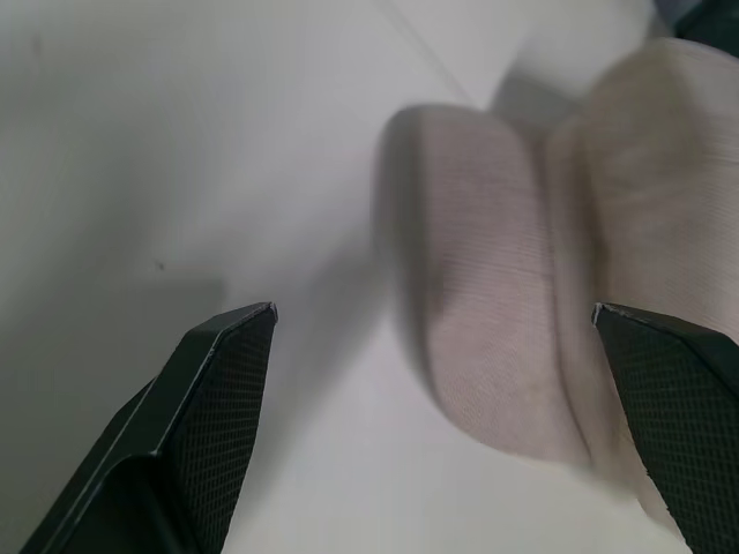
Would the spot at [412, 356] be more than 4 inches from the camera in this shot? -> yep
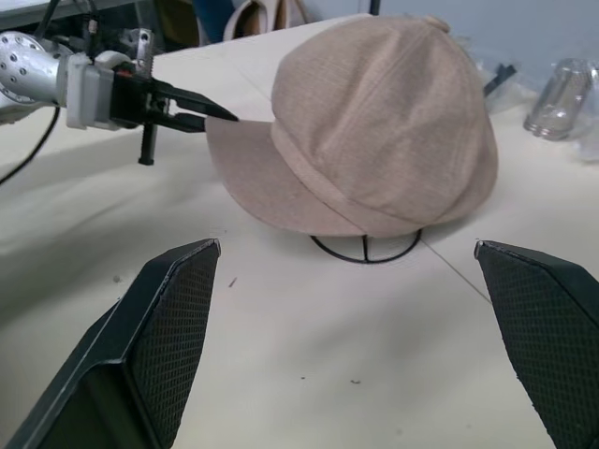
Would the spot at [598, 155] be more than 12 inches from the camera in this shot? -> yep
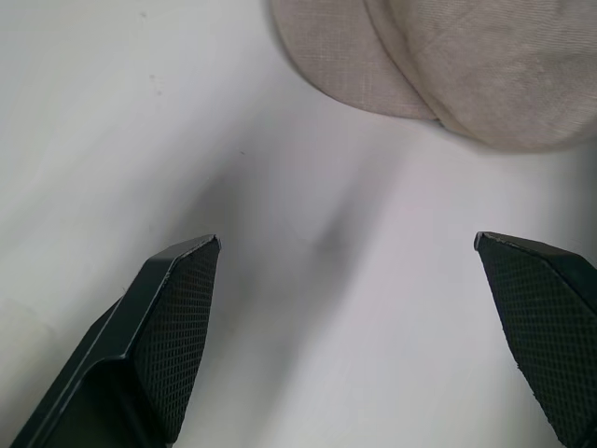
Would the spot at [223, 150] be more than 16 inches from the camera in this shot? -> nope
